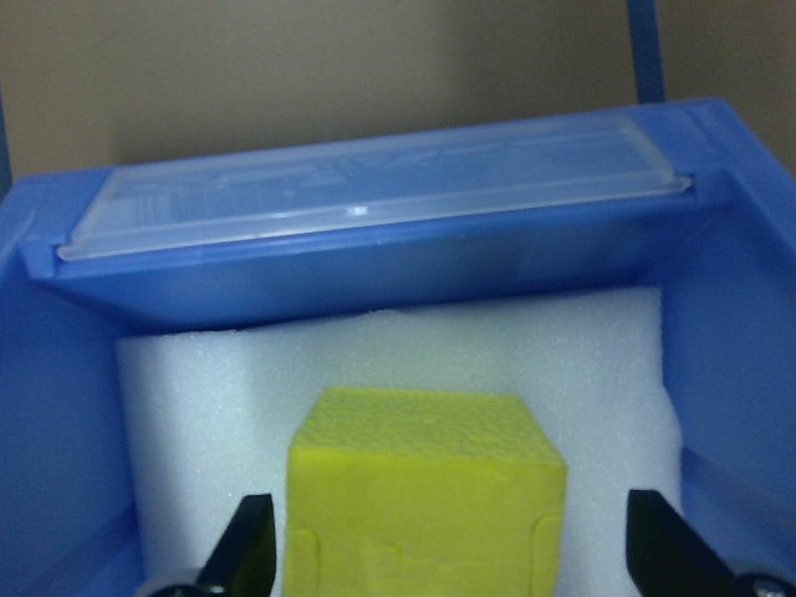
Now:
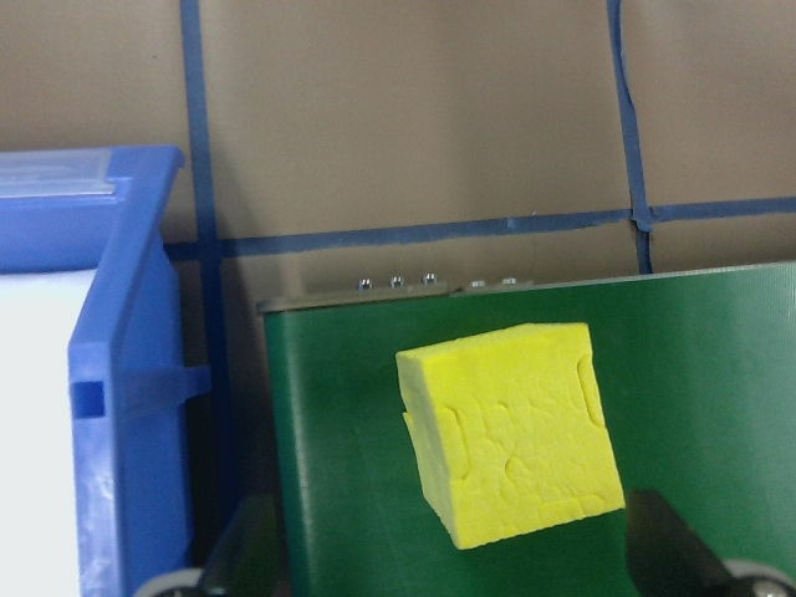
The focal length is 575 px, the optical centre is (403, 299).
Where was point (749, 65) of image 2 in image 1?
out of view
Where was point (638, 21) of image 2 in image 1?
out of view
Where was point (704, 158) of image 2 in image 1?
out of view
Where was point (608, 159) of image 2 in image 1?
out of view
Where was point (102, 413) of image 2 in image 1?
out of view
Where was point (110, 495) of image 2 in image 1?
out of view
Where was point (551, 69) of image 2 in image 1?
out of view
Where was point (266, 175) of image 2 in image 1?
hidden
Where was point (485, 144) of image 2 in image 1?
out of view
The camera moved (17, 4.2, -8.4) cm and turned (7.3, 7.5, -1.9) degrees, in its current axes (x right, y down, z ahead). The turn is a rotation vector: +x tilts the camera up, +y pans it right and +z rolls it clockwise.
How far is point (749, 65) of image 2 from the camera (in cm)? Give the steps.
Match in image 1: out of view, so can't triangulate
Depth: about 34.8 cm
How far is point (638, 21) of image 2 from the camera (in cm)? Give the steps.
Match in image 1: out of view, so can't triangulate
Depth: about 34.2 cm
